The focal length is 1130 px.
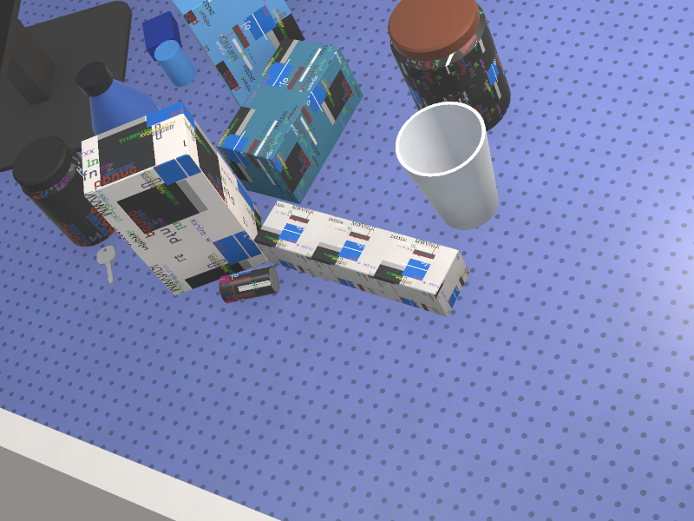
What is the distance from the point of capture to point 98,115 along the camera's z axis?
1.025m

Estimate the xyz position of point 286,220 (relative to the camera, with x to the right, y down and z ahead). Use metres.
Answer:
(-0.055, -0.036, 1.035)

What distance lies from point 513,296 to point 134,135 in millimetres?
352

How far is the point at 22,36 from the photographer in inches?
49.60

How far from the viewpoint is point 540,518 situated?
84.9cm

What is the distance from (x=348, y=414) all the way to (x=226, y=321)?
0.540 ft

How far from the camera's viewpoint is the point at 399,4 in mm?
1007

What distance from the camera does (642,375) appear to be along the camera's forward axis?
88.2 centimetres

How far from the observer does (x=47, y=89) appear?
128.8cm

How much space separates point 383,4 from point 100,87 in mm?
347

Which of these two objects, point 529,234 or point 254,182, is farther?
point 254,182

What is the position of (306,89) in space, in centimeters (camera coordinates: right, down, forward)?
(-3.8, -16.1, 106.6)

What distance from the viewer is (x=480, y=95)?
1.018m

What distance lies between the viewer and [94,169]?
96.2cm

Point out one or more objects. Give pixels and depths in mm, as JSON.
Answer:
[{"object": "box", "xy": [172, 199], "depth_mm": 974}, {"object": "block", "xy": [160, 31], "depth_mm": 1270}, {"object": "cylinder", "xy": [175, 62], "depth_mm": 1212}, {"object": "battery", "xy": [249, 284], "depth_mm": 1031}]

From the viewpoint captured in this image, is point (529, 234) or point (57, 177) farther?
point (57, 177)

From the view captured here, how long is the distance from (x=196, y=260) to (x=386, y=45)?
310 millimetres

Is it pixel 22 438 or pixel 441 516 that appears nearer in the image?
pixel 22 438
